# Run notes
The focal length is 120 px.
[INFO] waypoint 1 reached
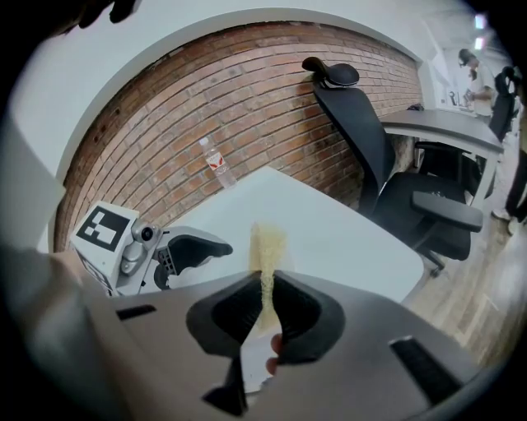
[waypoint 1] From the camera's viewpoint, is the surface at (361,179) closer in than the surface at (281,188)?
no

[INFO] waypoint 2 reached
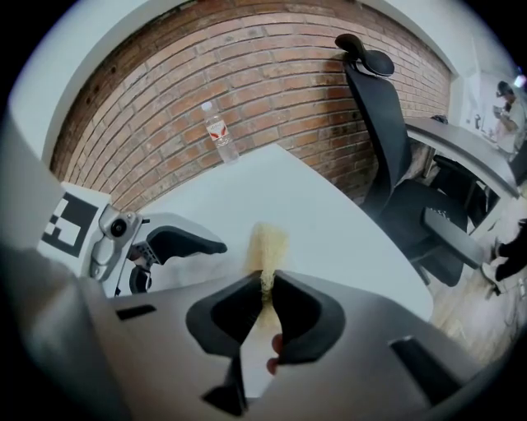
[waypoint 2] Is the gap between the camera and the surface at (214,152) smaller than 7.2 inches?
no

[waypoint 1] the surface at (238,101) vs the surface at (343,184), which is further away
surface at (343,184)

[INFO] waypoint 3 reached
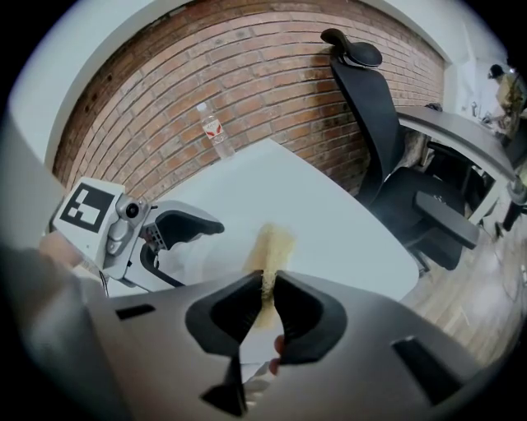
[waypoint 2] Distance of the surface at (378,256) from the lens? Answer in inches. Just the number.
4.1

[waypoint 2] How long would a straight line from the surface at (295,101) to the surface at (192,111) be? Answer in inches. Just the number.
15.5

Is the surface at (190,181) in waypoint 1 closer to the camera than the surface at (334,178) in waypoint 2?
yes

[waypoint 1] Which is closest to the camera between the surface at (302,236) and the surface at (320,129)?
surface at (302,236)

